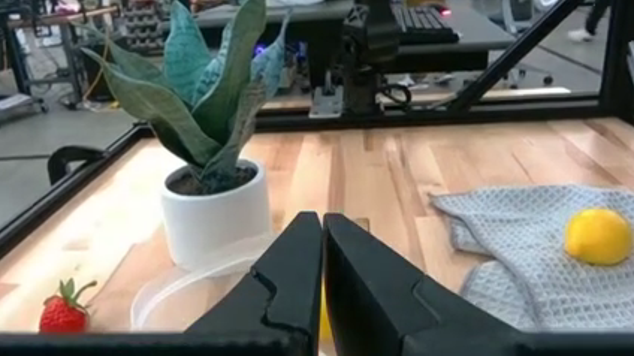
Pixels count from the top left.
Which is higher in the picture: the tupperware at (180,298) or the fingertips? the fingertips
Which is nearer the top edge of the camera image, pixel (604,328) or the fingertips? the fingertips
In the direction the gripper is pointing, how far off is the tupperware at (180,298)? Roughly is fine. 8 in
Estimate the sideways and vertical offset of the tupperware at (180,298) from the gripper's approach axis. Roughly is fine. left 3 in, down 7 in
